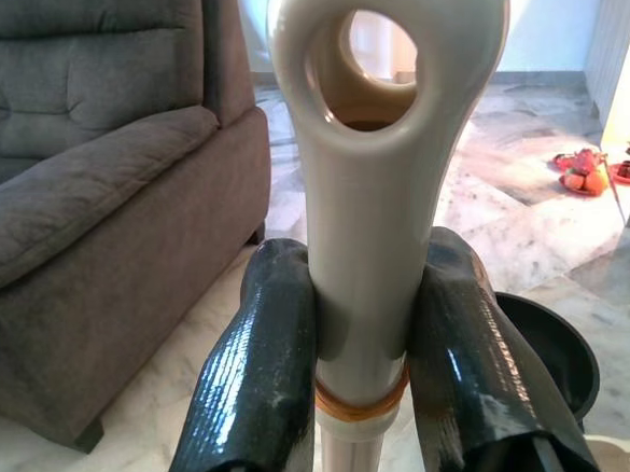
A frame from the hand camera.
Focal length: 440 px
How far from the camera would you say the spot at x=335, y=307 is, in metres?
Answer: About 0.080 m
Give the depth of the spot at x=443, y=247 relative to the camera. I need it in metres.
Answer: About 0.088 m
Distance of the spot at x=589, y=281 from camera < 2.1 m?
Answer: Yes
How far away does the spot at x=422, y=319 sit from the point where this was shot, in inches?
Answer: About 2.9 in
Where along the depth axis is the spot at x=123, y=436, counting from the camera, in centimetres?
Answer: About 95.2 cm
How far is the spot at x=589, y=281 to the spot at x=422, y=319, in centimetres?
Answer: About 131.6 cm
